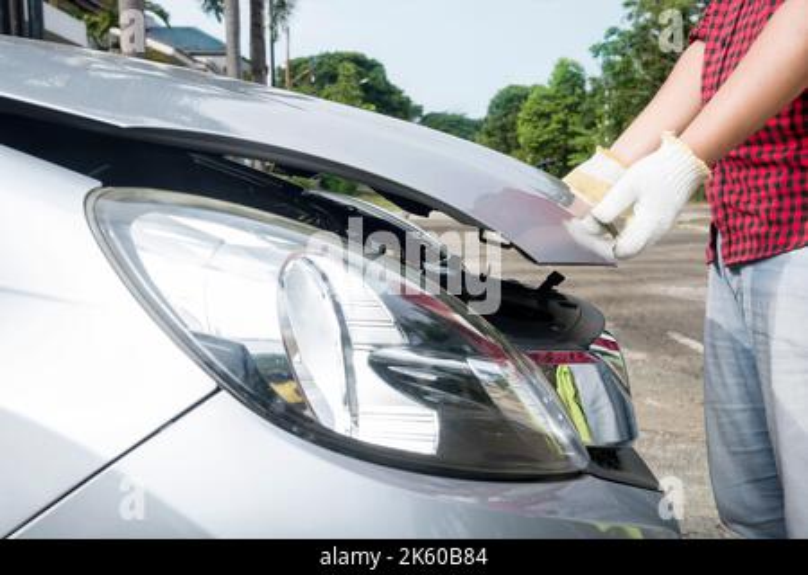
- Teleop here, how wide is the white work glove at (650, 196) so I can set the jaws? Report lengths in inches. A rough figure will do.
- 3 inches.
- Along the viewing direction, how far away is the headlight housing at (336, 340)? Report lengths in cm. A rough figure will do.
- 133 centimeters.
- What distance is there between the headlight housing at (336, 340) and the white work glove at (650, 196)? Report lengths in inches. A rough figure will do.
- 20 inches.
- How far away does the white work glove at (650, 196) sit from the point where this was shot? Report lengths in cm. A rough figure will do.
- 157 centimeters.
